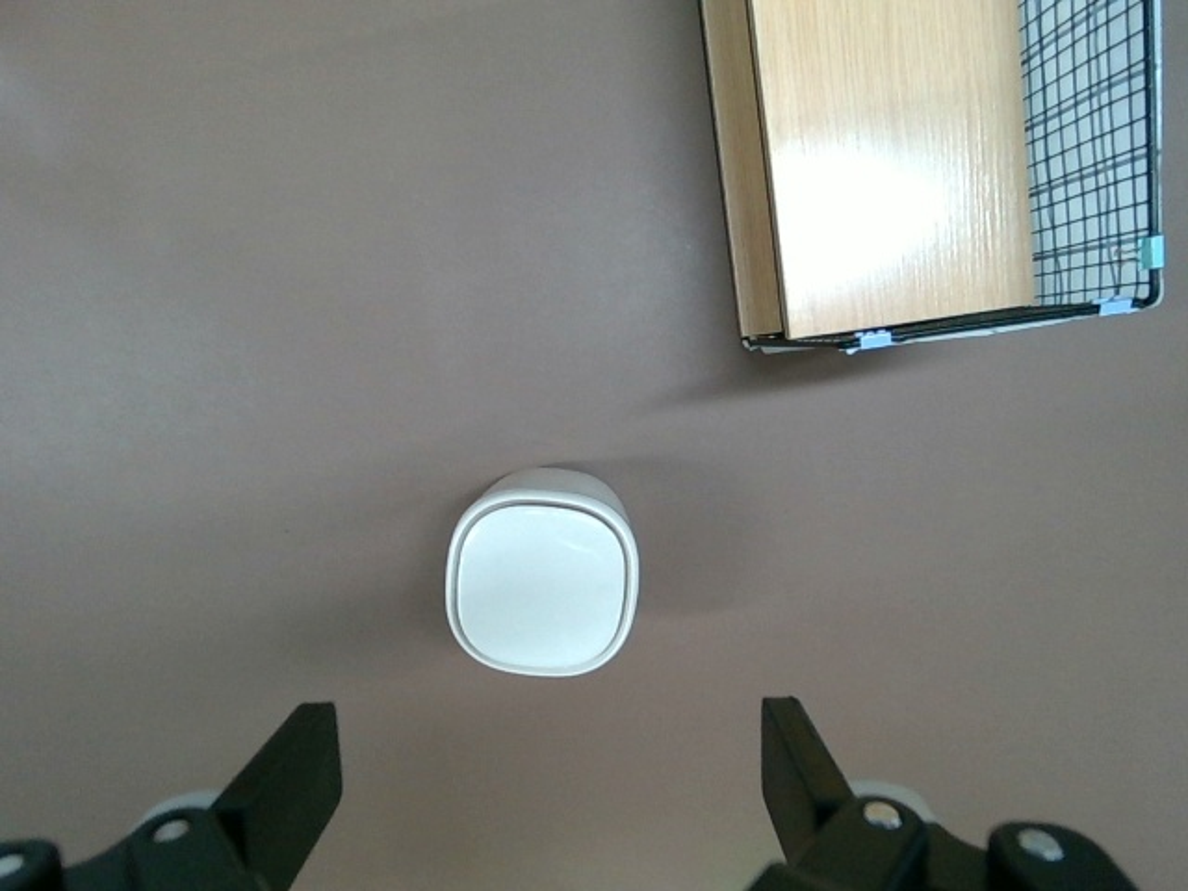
[request] Am I right that the glossy white lid at x=542, y=574 is wider than 170 millimeters? Answer yes or no.
[reply] No.
